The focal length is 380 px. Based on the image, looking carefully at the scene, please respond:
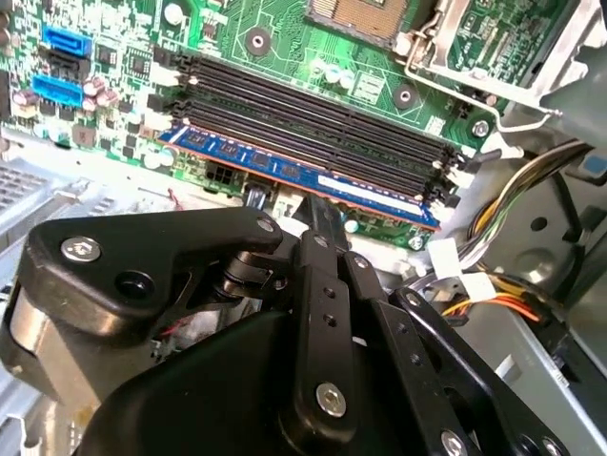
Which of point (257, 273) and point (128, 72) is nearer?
point (257, 273)

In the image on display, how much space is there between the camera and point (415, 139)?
193 millimetres

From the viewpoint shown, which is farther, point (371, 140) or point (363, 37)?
point (371, 140)

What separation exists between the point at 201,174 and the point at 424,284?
0.138 m

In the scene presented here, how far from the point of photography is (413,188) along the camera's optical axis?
0.204 metres

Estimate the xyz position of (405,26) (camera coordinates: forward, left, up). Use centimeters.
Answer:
(17.0, -4.6, 9.2)

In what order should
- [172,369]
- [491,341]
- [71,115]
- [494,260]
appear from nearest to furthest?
[172,369], [71,115], [491,341], [494,260]

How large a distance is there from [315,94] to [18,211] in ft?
0.493

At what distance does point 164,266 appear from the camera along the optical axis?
76 millimetres

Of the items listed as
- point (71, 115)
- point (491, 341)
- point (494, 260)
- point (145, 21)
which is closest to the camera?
point (145, 21)

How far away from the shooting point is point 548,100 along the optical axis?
6.45 inches

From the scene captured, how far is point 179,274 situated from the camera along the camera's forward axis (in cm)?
8.9

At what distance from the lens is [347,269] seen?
119mm

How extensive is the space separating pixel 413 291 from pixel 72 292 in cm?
9.9

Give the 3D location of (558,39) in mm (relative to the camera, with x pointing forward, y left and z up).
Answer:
(153, -105, 77)

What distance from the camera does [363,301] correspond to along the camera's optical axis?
0.103 meters

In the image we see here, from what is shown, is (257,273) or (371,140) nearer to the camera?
(257,273)

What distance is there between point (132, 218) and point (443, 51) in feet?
0.503

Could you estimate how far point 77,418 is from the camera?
0.061 metres

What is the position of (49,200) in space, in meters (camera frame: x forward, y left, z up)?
(0.188, 0.128, 0.014)

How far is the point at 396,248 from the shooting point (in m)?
0.238

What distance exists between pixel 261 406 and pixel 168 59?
0.492ft

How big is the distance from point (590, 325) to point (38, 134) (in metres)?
0.339
